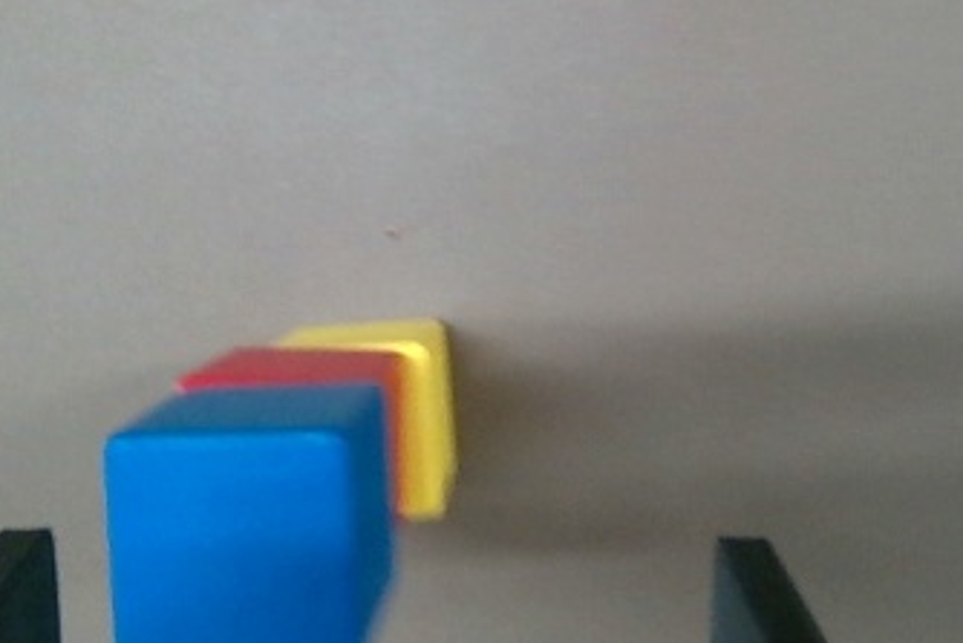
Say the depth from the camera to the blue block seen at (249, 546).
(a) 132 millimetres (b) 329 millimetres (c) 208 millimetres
c
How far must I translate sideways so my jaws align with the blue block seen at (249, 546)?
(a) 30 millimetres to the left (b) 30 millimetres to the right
a
